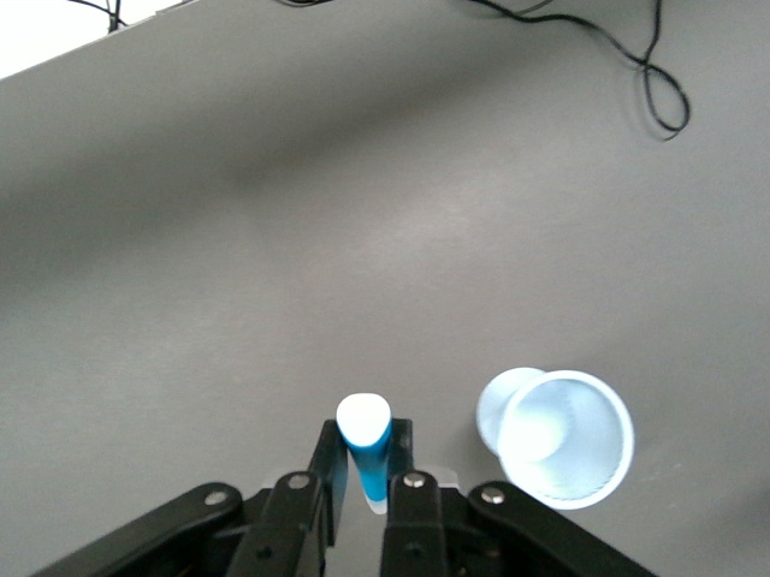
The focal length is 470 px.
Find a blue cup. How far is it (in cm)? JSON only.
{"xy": [566, 439], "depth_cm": 39.0}
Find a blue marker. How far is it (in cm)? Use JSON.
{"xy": [363, 439], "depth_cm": 13.8}
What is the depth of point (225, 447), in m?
0.39
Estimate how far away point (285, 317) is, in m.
0.41
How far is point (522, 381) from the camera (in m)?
0.39
